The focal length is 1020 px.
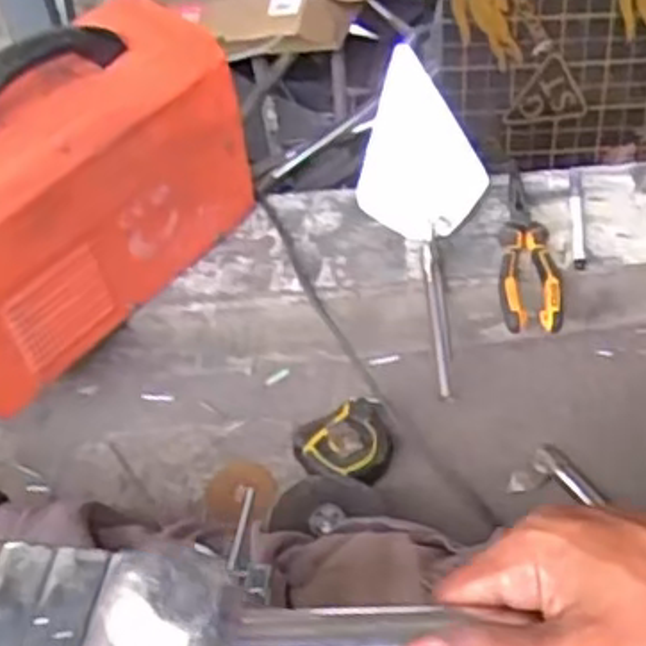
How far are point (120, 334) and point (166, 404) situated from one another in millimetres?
82

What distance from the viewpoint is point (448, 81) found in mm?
1080

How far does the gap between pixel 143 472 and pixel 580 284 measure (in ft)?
1.481

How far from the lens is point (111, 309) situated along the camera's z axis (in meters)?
0.922

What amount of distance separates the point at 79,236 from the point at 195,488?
256 mm

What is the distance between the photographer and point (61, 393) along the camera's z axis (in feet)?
3.337

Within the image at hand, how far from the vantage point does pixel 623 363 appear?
3.274 feet

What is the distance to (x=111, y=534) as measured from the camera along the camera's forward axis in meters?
0.760

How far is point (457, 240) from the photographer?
39.34 inches

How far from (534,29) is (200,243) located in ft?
1.316

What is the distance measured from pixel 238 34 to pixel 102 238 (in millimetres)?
580

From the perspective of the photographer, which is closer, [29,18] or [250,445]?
[250,445]

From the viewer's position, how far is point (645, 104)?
1.090 metres

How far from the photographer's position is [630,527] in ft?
1.110

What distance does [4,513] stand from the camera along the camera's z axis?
77.9 centimetres

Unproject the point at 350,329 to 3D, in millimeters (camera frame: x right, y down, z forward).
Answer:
(28, 7, 1003)

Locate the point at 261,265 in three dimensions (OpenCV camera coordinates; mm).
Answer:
(-57, -54, 980)

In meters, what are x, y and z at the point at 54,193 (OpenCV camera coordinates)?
(-0.202, -0.098, 0.803)

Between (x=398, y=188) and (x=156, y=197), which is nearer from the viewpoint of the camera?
(x=156, y=197)

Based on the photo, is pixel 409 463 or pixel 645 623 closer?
pixel 645 623

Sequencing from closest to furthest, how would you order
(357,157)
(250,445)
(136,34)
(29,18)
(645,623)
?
(645,623) < (136,34) < (250,445) < (29,18) < (357,157)

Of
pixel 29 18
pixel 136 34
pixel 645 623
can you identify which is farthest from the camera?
pixel 29 18

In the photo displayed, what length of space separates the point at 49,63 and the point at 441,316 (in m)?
0.399
